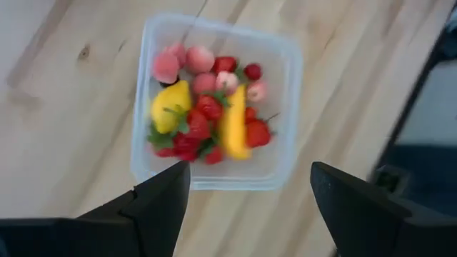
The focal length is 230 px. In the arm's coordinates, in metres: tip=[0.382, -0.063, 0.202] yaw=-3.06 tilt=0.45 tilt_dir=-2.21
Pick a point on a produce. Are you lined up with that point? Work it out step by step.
Produce: at (207, 113)
Spot straight below the gripper: (197, 146)
Offset right in the image ≈ 0.009 m
Offset up in the image ≈ 0.036 m
Image right, in the arm's axes = (cos(yaw), sin(yaw)) = (cos(-3.06), sin(-3.06)) = (-0.997, -0.082)
Image up, in the arm's axes = (-sin(yaw), cos(yaw)) = (0.082, -0.997)
Move = offset right * image right + offset up * image up = 0.009 * (-0.997, -0.082) + 0.036 * (0.082, -0.997) = (-0.006, -0.037) m
Goal = tip + move = (0.382, -0.063) + (-0.006, -0.037) = (0.376, -0.100) m
Distance to move = sqrt((-0.006)^2 + (-0.037)^2) = 0.037 m
Lined up (within 0.02 m)? 0.037 >= 0.02, so no
